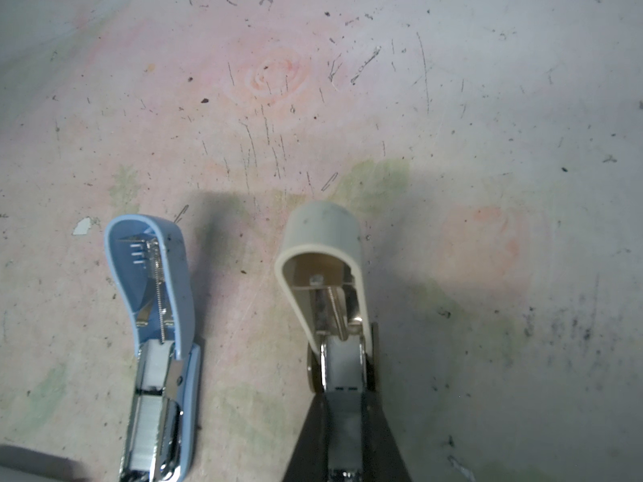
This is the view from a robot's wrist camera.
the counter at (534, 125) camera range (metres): 0.131
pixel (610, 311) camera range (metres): 0.104
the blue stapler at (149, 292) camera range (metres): 0.128
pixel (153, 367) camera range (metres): 0.125
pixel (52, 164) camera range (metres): 0.189
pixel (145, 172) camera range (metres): 0.172
